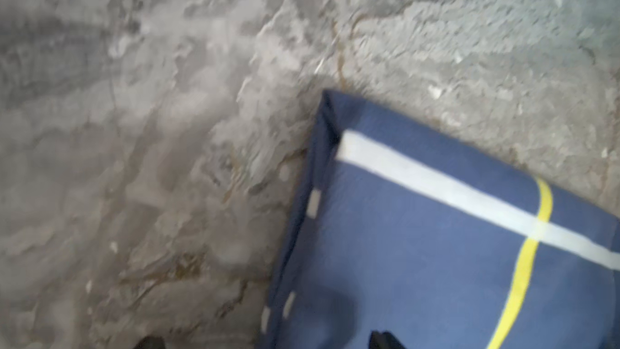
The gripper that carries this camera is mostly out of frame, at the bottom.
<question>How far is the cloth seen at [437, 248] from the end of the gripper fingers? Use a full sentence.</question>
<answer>The separation between the fingertips and the cloth measures 7 cm.</answer>
